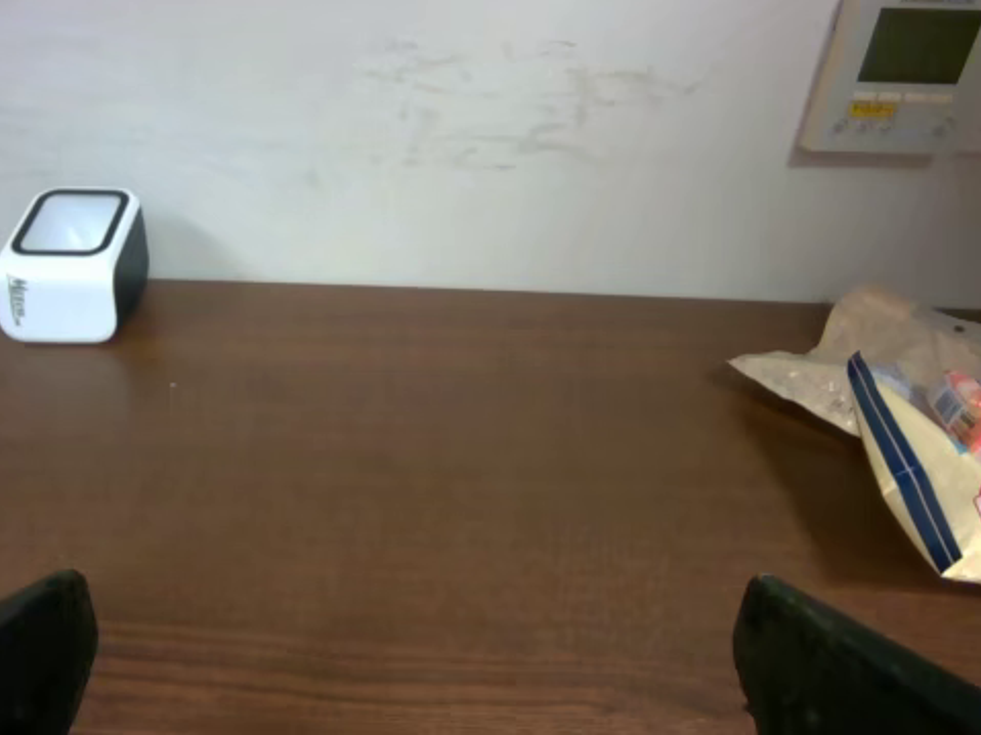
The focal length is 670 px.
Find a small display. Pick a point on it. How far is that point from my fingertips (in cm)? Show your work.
Where the fingertips would meet: pixel (410, 608), depth ~ 9.5 cm
Small display: pixel (924, 37), depth ~ 50.0 cm
Ahead = object depth - fingertip depth = 50.0 - 9.5 = 40.5 cm
Right of the fingertips ~ 39.0 cm
Down from the fingertips ~ -28.3 cm
Distance = sqrt(ahead**2 + right**2 + down**2) = sqrt(40.5**2 + 39.0**2 + (-28.3)**2) = 62.9 cm
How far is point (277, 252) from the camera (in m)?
0.621
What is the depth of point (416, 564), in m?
0.329
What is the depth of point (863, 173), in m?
0.567
